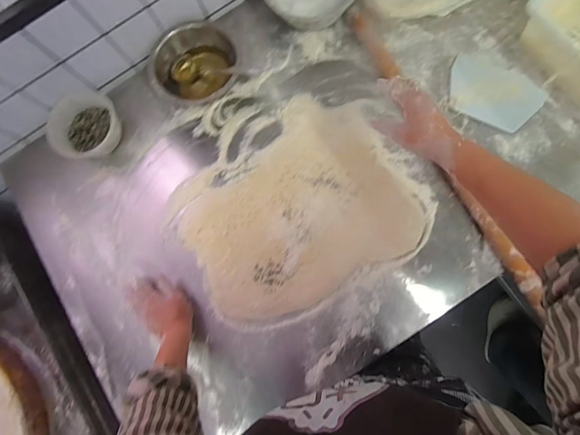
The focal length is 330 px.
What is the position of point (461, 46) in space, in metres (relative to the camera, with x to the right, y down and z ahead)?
(0.368, -0.365, 0.702)

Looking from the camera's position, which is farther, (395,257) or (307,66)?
(307,66)

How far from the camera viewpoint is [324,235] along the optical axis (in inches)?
26.10

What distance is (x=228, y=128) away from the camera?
732mm

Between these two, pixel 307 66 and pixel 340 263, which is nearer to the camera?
pixel 340 263

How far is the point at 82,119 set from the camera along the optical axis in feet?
2.44

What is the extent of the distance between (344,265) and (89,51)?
2.211 feet

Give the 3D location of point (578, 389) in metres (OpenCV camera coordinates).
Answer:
(0.202, 0.120, 0.226)

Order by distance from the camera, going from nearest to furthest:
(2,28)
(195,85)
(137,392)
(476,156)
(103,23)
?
(476,156) < (137,392) < (2,28) < (103,23) < (195,85)

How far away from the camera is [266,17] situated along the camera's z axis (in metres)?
0.77

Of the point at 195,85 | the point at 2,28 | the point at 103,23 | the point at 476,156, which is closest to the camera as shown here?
the point at 476,156

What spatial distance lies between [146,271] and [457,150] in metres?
0.61

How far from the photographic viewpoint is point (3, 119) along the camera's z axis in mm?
711

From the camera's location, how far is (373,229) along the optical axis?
0.66 meters

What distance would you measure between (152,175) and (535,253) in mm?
690

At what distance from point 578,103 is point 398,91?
45.3 cm

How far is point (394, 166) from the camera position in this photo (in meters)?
0.68

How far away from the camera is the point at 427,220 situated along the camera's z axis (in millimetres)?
644

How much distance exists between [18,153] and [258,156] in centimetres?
56.5

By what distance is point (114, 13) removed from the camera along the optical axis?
0.64 meters

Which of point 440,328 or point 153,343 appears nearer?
point 153,343

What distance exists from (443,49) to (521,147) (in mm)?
263

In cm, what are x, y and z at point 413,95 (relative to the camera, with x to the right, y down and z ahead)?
(16.8, -16.5, 44.7)
